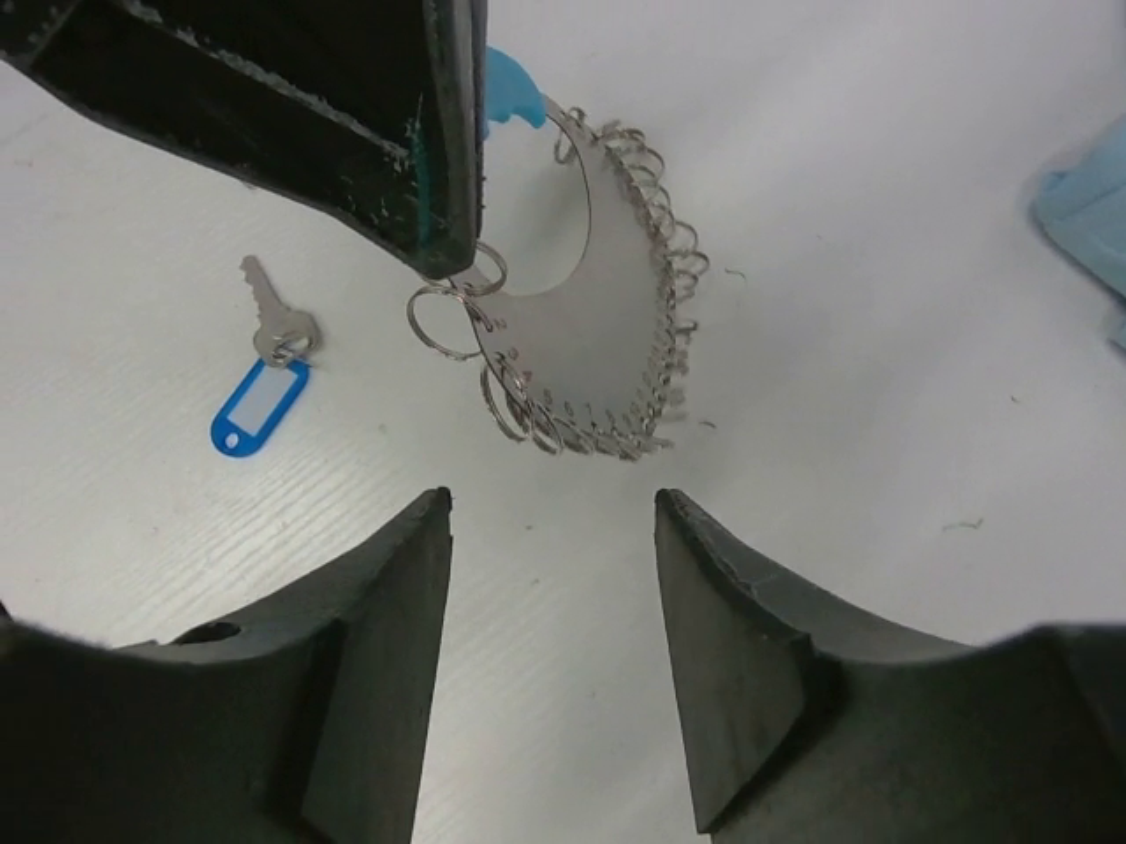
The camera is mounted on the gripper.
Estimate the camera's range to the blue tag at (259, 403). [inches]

~10.7 in

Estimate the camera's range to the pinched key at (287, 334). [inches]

~10.9 in

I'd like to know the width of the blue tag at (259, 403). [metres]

~0.022 m

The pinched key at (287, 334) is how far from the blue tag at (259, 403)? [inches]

~1.2 in

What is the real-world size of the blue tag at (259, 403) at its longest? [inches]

~1.6 in

